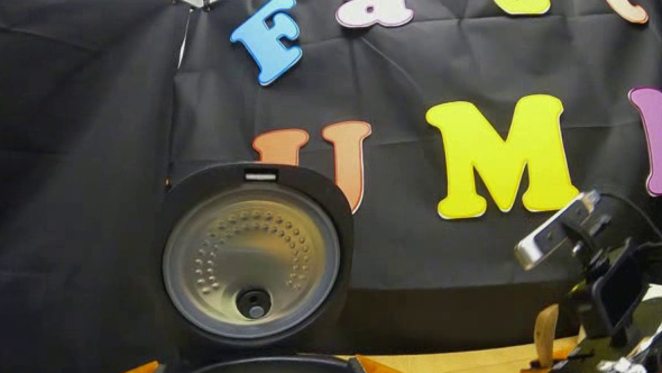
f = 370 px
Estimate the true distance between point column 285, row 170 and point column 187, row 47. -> 0.997 meters
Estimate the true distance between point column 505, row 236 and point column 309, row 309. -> 0.505 meters
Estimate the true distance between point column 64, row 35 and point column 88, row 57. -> 0.110 meters
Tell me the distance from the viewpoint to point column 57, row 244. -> 0.668 meters
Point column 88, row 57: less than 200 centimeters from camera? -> yes
